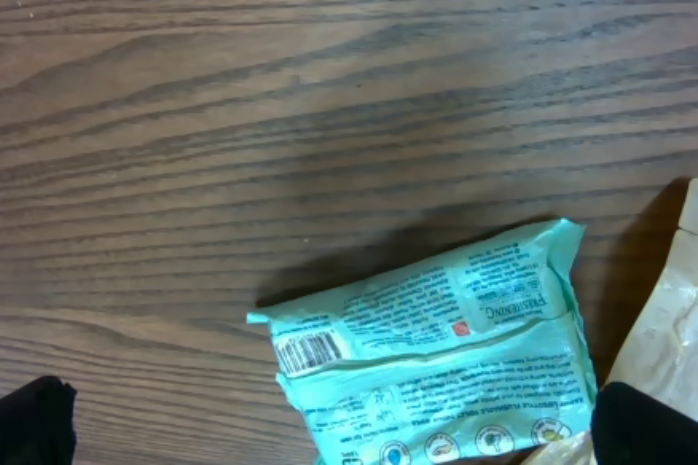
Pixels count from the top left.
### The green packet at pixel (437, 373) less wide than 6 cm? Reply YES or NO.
NO

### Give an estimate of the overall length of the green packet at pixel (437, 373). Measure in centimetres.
About 10.8 cm

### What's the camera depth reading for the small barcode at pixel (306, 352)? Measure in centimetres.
About 19.5 cm

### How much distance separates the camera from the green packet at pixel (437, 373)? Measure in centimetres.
About 18.3 cm

